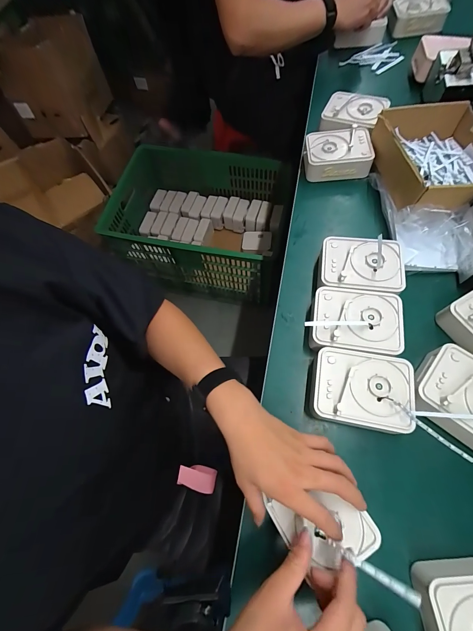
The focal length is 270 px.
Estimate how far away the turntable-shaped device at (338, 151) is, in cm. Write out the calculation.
Opposite edges: (302, 154), (374, 154)
Real size ≈ 14.8 cm
Apparent size = 374 - 302 = 72 px
Depth = focal length × real size / apparent size = 270 × 14.8 / 72 = 55.5 cm
